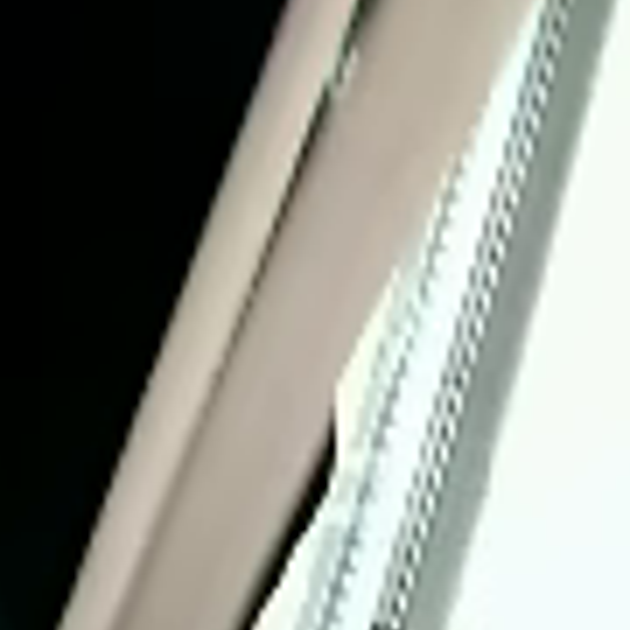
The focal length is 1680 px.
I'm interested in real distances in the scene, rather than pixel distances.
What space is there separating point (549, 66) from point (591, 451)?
8.1 centimetres

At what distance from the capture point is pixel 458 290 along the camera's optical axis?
0.348 metres

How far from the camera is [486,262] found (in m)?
0.353

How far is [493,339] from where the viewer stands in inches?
13.86

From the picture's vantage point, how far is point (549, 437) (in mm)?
359

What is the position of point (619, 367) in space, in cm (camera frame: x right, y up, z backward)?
(6.5, -1.2, -37.1)

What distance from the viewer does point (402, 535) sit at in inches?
13.25

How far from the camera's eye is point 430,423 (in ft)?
1.122

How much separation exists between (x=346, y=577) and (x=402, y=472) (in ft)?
0.080

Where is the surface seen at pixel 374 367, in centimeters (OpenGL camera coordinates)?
(1.2, -1.0, -33.6)

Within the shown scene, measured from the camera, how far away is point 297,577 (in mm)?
324

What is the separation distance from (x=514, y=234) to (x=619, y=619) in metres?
0.086

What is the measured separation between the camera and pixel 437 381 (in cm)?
34.4

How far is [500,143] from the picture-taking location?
357 millimetres

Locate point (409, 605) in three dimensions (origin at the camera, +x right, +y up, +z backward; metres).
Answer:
(0.019, -0.058, -0.336)
